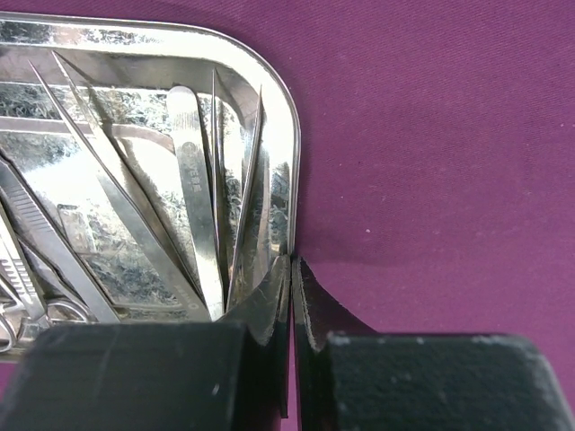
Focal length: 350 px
As far as I can tell, the spot at pixel 544,302 is 0.16 metres from the camera.
Between the spot at pixel 409,372 and the spot at pixel 156,224, the distance is 0.13 metres.
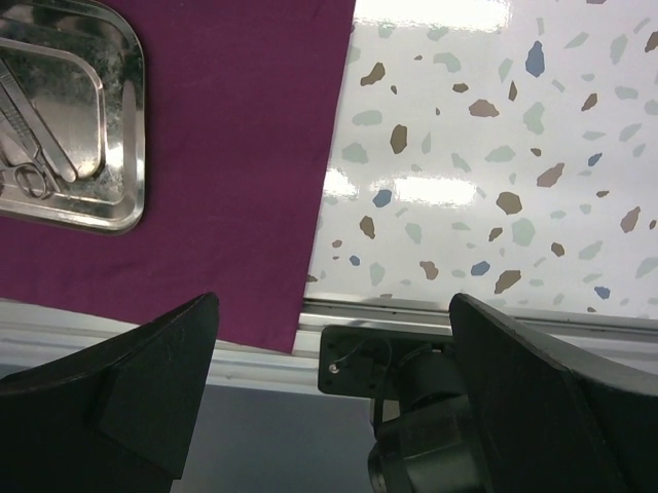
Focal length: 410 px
As far as I can tell, the spot at pixel 537,61 is 0.27 metres from the camera.
Between the spot at pixel 537,258 and the spot at pixel 346,391, the distance is 0.20 metres.
